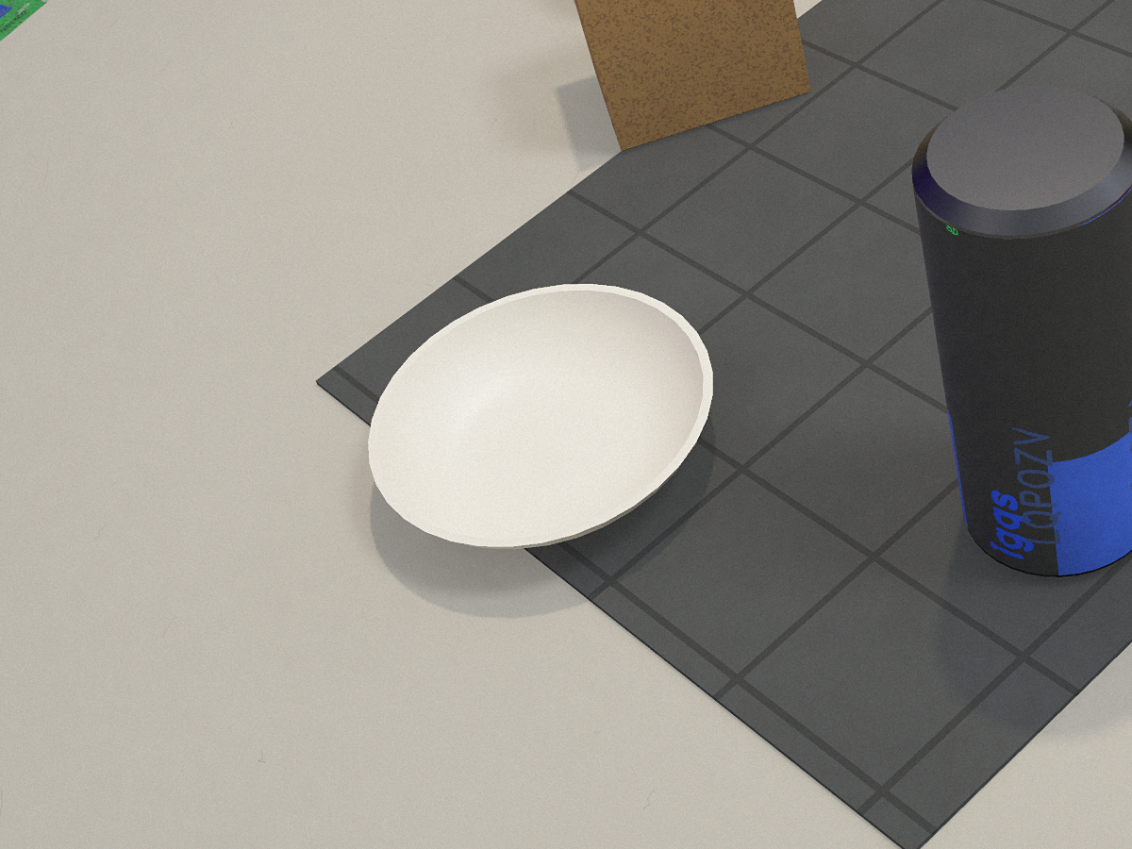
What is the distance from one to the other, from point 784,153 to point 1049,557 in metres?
0.218

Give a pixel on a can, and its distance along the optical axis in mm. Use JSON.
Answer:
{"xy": [1035, 321], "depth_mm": 443}

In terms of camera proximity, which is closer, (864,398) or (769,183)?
(864,398)

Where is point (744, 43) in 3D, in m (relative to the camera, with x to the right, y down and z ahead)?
(0.064, -0.136, 0.671)

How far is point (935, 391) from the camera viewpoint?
0.575m

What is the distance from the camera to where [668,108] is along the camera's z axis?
26.94 inches

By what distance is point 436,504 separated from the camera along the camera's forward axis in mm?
582

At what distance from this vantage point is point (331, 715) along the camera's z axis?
0.550 meters

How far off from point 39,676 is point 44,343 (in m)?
0.162

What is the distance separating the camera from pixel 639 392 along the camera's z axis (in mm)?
600

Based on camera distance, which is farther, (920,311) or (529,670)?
(920,311)

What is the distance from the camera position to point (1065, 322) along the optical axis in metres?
0.443

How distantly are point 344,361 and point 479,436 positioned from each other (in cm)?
7.3

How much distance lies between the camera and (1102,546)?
504 mm

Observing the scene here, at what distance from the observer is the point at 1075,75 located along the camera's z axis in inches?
25.97

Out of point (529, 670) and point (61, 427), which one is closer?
point (529, 670)

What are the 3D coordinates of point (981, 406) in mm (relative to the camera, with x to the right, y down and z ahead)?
(105, -5, 474)

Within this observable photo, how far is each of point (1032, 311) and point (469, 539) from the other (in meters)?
0.187
